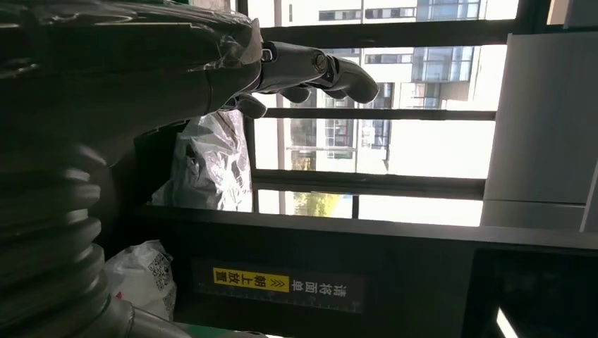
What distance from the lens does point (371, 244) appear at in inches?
11.46

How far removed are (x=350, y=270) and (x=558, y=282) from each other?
182 mm

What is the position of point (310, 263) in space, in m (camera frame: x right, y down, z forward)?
(0.011, 0.099, 0.309)

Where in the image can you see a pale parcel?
[208, 165]

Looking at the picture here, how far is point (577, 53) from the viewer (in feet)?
5.46

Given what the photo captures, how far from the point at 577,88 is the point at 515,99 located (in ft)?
0.99

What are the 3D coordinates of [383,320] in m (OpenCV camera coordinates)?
(0.085, 0.158, 0.307)

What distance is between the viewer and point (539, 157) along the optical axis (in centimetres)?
182.4

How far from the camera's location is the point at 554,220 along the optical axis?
1.88m

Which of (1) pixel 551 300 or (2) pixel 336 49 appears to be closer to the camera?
(1) pixel 551 300

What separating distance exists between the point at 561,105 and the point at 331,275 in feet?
6.91

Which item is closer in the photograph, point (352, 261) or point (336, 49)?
point (352, 261)

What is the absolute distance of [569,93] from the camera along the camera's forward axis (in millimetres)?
1712

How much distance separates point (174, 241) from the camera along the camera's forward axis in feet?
1.10

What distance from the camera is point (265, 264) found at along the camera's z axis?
32.0cm

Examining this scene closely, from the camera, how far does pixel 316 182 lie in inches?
93.19

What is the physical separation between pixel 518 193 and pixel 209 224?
216.8cm
